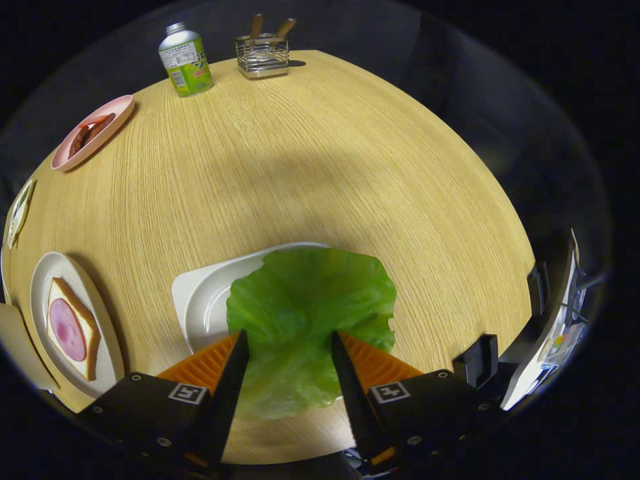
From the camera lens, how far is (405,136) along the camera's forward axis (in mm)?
212

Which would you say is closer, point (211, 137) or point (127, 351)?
point (127, 351)

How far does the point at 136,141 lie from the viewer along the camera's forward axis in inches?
7.34

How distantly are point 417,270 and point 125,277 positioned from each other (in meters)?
0.264

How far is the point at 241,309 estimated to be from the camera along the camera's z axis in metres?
0.131

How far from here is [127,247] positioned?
148 mm

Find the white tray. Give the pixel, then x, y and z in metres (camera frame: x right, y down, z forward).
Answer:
(195, 293), at (-0.093, 0.047, 0.142)

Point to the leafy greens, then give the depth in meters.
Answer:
[309, 313], 0.132 meters

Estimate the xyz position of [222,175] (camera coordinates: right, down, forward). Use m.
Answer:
(-0.087, -0.070, 0.179)

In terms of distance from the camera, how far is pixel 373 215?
179 millimetres

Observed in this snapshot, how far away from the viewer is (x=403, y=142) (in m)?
0.208

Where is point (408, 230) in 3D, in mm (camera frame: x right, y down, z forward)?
(77, -10, 178)

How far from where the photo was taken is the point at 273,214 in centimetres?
17.2

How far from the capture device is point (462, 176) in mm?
205

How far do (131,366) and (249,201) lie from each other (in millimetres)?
226

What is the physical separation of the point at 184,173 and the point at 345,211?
0.161 metres

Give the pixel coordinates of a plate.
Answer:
[41, 279]

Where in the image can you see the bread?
(88, 334)

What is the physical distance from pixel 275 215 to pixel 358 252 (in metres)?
0.074

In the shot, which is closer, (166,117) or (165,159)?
(165,159)
